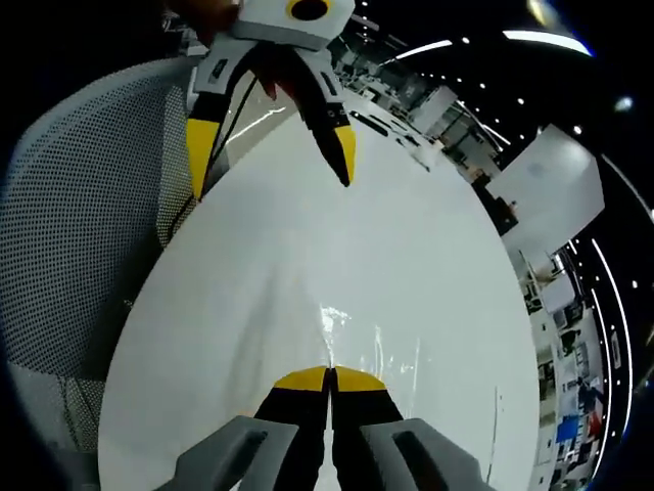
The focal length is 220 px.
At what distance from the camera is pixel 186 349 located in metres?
0.133

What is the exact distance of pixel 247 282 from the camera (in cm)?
18.8

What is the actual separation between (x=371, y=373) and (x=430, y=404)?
110mm

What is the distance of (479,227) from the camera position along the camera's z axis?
0.735 meters

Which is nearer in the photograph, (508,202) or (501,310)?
(501,310)

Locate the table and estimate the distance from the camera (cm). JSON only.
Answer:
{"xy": [409, 255], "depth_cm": 33.7}

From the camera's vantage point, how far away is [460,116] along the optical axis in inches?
140.91

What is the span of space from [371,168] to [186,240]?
0.400m

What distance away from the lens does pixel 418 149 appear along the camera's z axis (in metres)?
0.709

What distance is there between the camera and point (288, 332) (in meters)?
0.183

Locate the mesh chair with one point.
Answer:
[83, 235]

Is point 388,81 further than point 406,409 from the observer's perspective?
Yes

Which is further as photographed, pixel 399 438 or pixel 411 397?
pixel 411 397

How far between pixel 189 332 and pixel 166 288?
0.044 m

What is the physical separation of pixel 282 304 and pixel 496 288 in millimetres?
644

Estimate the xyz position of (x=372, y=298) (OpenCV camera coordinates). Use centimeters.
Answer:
(5.3, 4.5, 25.1)

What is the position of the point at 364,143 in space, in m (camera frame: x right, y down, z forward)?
(0.097, -0.316, 0.517)

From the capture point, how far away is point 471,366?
0.282m

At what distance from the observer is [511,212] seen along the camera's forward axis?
160.9cm
